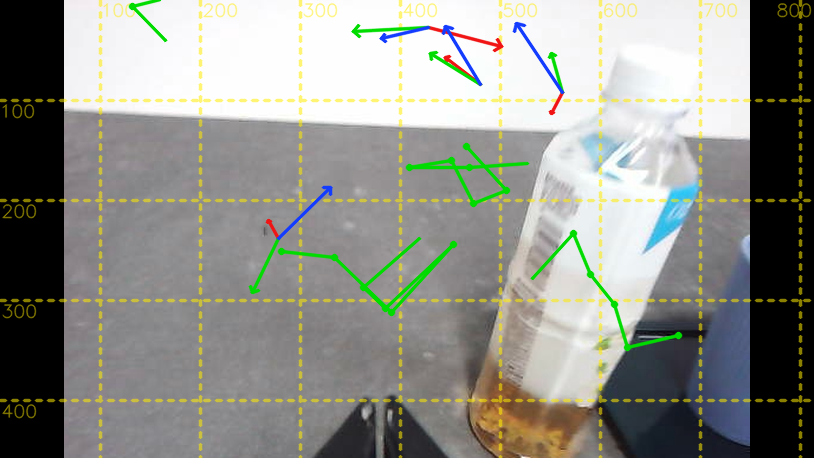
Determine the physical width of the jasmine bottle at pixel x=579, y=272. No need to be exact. 6 cm
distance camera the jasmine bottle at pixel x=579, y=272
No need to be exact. 22 cm
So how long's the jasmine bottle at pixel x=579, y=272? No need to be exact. 21 cm
